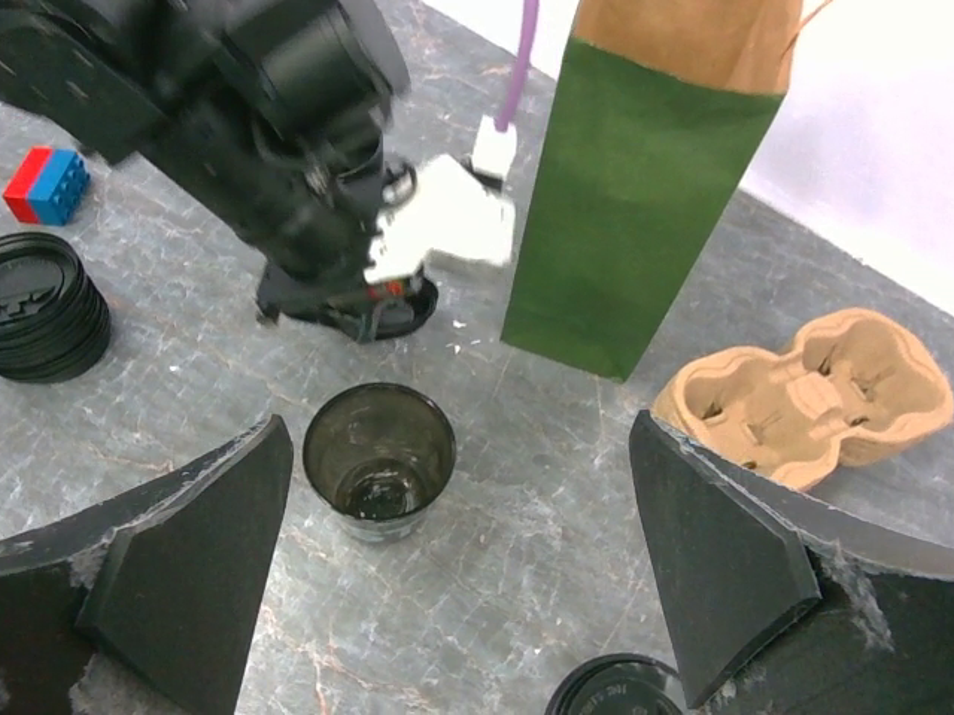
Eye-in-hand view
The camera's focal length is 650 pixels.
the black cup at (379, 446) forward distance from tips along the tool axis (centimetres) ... 15.5
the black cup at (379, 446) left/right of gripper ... left
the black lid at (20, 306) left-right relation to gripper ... left
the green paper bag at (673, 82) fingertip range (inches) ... 9.7
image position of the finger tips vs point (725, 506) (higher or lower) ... higher
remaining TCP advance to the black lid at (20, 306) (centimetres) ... 22.1
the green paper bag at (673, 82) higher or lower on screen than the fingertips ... higher
